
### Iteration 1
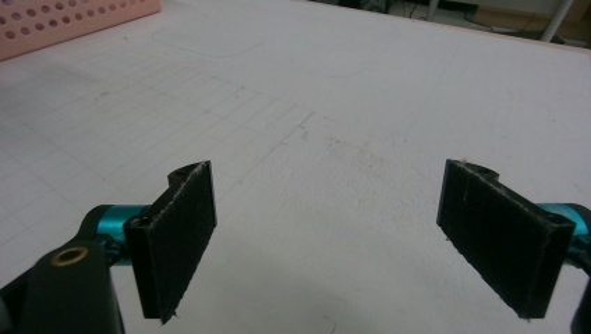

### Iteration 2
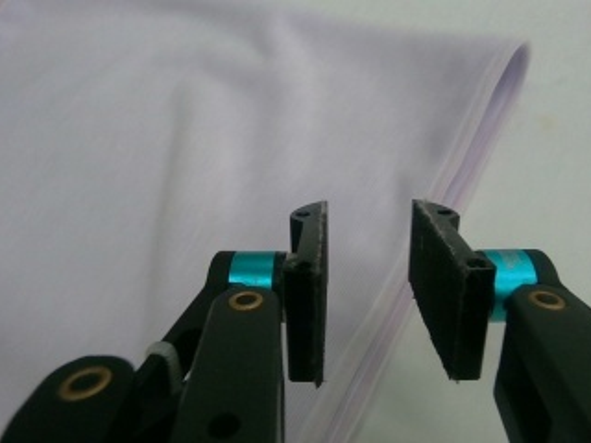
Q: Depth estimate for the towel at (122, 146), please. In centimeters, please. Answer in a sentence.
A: From the look of it, the towel at (122, 146) is 22.4 cm from the camera.
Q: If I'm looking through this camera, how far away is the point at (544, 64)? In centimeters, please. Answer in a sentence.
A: From where the picture was taken, the point at (544, 64) is about 20.4 cm away.
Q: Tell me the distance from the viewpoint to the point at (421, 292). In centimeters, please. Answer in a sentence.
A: In camera coordinates, the point at (421, 292) has a depth of 9.2 cm.
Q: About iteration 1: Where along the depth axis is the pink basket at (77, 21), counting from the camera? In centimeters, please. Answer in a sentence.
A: The estimated depth of the pink basket at (77, 21) from the camera is 37.2 cm.
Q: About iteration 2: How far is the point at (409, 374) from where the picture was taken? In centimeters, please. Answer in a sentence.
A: The distance between the lens and the point at (409, 374) is 12.8 cm.
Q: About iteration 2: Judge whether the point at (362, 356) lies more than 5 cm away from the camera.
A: yes
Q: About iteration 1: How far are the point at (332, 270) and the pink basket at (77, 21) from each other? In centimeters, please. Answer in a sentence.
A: A straight line from the point at (332, 270) to the pink basket at (77, 21) would be 43.1 cm long.
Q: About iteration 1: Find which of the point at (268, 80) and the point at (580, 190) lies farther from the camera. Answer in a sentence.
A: Seen from the camera, of the point at (268, 80) and the point at (580, 190) the further one is the point at (268, 80).
